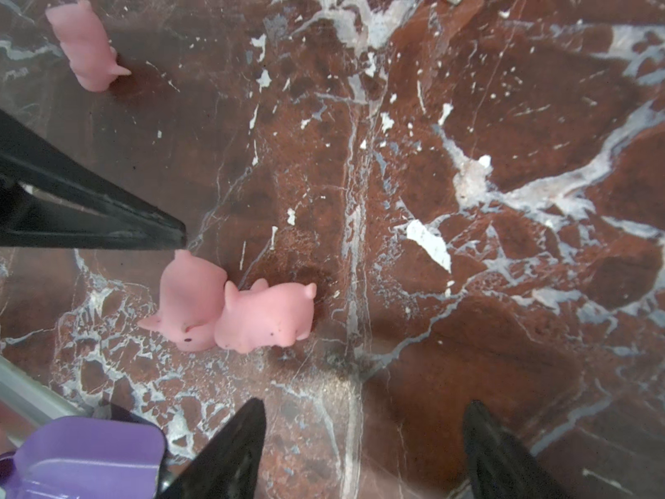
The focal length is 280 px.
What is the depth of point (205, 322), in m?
0.140
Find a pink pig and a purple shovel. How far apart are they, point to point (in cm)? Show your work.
Pink pig: pixel (77, 26), depth ≈ 17.4 cm
Purple shovel: pixel (83, 458), depth ≈ 15.5 cm
Difference in the image plane ≈ 23.8 cm
Depth difference = 17.4 - 15.5 = 1.9 cm
Straight-line distance = √(difference in the image plane² + depth difference²) = √(23.8² + 1.9²) = 23.9 cm
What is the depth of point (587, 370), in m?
0.108
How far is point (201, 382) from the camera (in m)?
0.159
